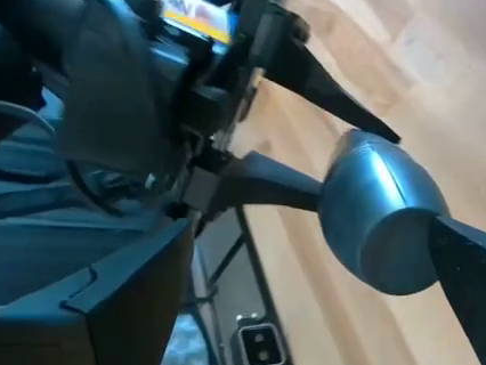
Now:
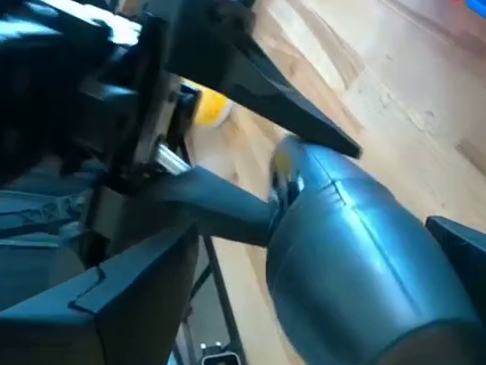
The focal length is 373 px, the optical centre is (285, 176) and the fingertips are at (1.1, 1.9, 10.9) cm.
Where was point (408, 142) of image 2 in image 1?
[469, 92]
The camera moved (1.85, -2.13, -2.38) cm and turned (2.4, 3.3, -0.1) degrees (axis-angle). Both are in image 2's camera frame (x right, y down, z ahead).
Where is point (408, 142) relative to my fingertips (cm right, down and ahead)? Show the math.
In image 1: (469, 92)
Lens distortion: small
Corrected for the turn = (469, 92) rotated by (-2.4, -3.3, 0.1) degrees = (442, 111)
Parallax in x = 442 − 408 = 34 px
Pixels from centre = 442 − 285 = 157 px
Depth = (focal length × move right − pixels from centre × move ahead) ÷ parallax = (373 × 1.85 − 157 × (-2.38)) ÷ 34 = (690.05 − (-373.66)) ÷ 34 = 1063.71 ÷ 34 = 31.3 cm
Right of the camera = (x − centre x) × depth ÷ focal length = (408 − 285) × 31.3 ÷ 373 = 10.3 cm
Down from the camera = (y − centre y) × depth ÷ focal length = (142 − 176) × 31.3 ÷ 373 = -2.9 cm
From the fingertips = (right, down, depth) − fingertips = (10.3, -2.9, 31.3) − (1.1, 1.9, 10.9) = (9.2, -4.8, 20.4) cm
Between the fingers? no
